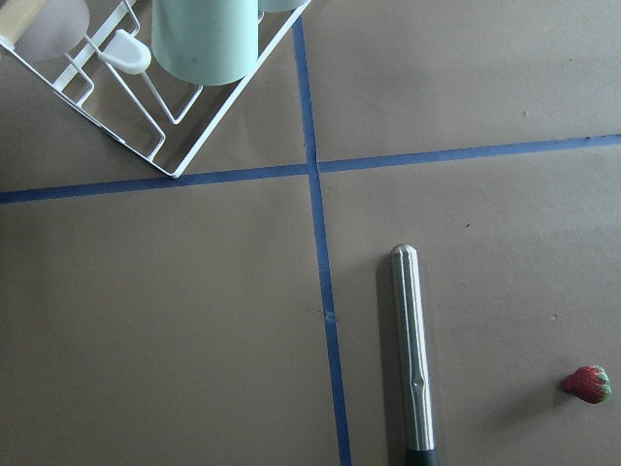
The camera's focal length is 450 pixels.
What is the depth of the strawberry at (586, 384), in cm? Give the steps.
Real size ~ 2.9 cm
Endpoints: (586, 366), (586, 401)
Size in the image = 401 - 366 = 35 px
Depth = focal length * real size / size in the image = 450 * 2.9 / 35 = 37.3 cm
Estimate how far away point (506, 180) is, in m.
0.418
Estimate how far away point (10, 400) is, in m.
0.376
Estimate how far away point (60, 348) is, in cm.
38.2
